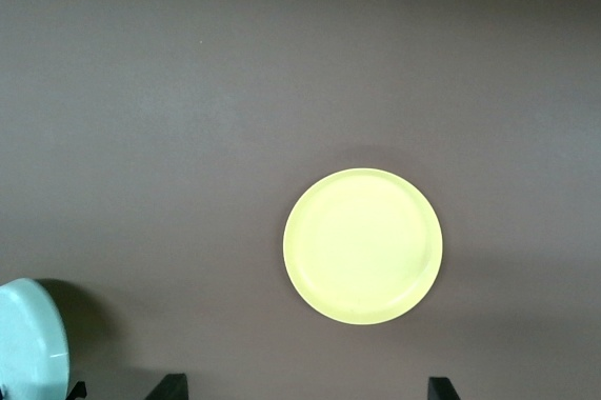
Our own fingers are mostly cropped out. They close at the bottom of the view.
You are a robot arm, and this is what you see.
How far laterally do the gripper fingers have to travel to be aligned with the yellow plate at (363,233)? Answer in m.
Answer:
0.043 metres right
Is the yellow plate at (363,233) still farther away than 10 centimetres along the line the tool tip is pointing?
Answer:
yes
